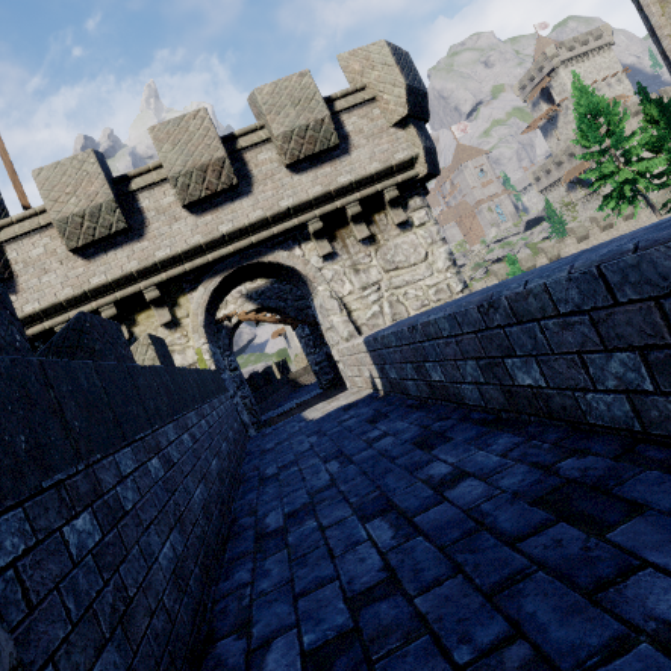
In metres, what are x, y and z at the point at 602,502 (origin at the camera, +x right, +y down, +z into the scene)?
(1.25, 0.78, 2.38)

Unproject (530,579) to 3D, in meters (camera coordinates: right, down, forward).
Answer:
(0.77, 0.97, 2.01)

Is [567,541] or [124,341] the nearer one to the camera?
[567,541]

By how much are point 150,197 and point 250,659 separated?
10111 mm

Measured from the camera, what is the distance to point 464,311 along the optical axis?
4.10 metres

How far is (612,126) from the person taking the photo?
3325cm

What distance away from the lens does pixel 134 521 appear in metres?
2.48

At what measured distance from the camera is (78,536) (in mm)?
1871

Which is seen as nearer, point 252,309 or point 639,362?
point 639,362

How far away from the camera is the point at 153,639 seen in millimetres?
2146

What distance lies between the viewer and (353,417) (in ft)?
25.0

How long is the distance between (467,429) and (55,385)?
331 centimetres

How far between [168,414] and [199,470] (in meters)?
0.64

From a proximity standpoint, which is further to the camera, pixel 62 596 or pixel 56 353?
pixel 56 353

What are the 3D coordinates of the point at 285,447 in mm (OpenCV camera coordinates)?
(-798, 1719, 7538)

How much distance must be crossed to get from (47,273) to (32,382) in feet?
31.4

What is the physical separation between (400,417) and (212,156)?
731 cm

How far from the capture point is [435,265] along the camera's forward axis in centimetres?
1186

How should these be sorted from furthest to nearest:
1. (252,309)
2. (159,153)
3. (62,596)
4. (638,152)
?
(638,152)
(252,309)
(159,153)
(62,596)

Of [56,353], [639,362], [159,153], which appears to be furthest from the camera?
[159,153]

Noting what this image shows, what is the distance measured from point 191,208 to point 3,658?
34.1ft

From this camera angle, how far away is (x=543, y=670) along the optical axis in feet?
5.23

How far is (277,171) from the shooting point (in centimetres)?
1098
